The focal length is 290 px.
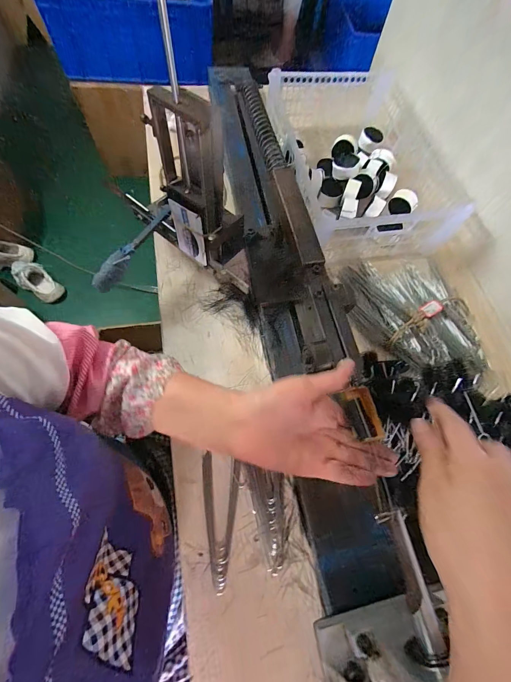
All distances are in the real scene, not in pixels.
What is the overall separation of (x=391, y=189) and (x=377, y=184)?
30 millimetres

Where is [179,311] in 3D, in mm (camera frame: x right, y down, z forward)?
(-128, -49, 479)

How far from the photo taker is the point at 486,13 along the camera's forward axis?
1.347 feet

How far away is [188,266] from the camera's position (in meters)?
0.511

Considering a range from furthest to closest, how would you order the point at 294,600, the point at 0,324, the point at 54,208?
the point at 54,208 → the point at 294,600 → the point at 0,324

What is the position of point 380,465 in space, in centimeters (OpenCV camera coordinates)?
(11.8, 11.8, 27.1)

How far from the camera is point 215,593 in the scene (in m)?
0.340

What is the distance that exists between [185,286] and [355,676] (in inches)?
19.92

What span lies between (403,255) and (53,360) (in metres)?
0.591

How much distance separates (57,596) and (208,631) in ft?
0.836

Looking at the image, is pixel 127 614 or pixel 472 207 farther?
pixel 472 207

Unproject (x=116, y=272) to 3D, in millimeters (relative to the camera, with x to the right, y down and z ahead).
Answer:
(-199, -98, 410)

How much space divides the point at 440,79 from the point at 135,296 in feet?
4.150

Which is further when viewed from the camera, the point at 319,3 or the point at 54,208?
the point at 319,3

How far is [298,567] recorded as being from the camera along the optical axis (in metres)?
0.359

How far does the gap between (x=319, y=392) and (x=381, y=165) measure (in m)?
0.538

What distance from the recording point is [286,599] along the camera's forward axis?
34.4 centimetres

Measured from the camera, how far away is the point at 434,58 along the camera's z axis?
0.508m

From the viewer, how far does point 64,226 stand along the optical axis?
119.6cm

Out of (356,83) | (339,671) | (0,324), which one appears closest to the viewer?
(0,324)

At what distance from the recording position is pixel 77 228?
1196 millimetres

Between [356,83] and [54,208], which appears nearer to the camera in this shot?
[356,83]

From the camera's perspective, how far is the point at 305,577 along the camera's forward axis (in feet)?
1.164
